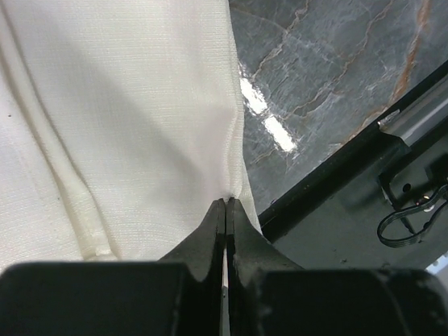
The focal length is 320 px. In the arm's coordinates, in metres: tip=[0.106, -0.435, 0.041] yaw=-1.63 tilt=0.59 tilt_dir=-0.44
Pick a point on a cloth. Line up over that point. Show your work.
Cloth: at (106, 110)
Where the gripper would land: (218, 191)
Error right in the picture ≈ -0.051 m
Error up in the picture ≈ 0.044 m
Picture right, in the arm's axes = (cos(yaw), sin(yaw)) = (cos(-1.63), sin(-1.63)) = (-0.059, -0.998)
Picture up, in the arm's axes = (-sin(yaw), cos(yaw)) = (0.998, -0.059)
Move = error right × picture right + error up × picture up = -0.051 × (-0.059, -0.998) + 0.044 × (0.998, -0.059) = (0.047, 0.048) m
Target = tip + move = (0.106, -0.435) + (0.047, 0.048) = (0.153, -0.387) m
Length of the move = √(0.047² + 0.048²) = 0.067 m
Lined up before moving (within 0.02 m)? 0.067 ≥ 0.02, so no
